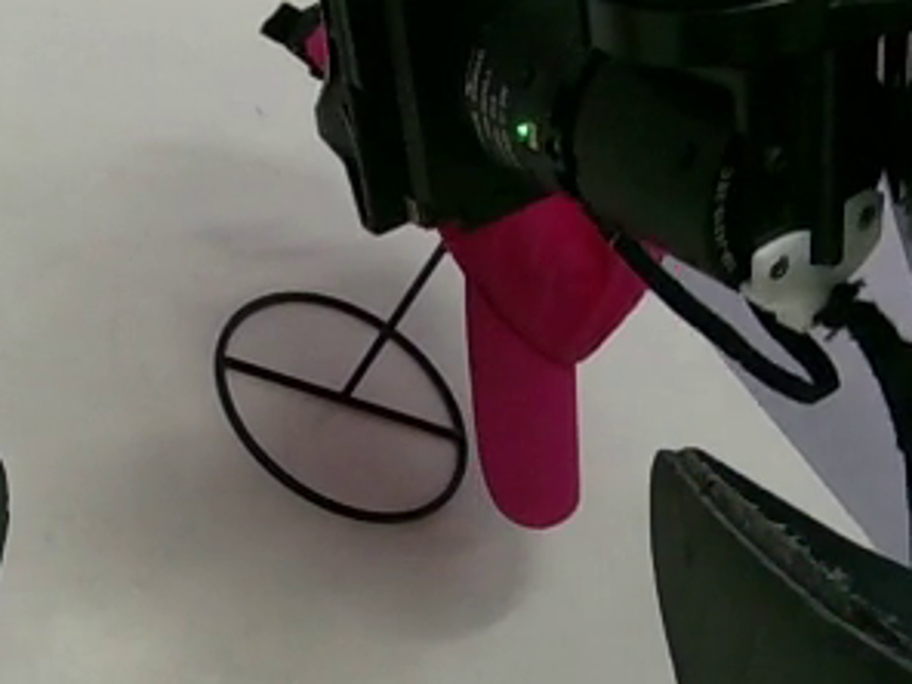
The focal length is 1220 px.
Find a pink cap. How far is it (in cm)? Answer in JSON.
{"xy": [553, 291], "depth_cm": 46.4}
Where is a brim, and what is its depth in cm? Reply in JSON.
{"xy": [525, 392], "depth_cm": 49.0}
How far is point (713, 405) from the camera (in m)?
0.80
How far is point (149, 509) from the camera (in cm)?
51.7
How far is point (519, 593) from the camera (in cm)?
59.5
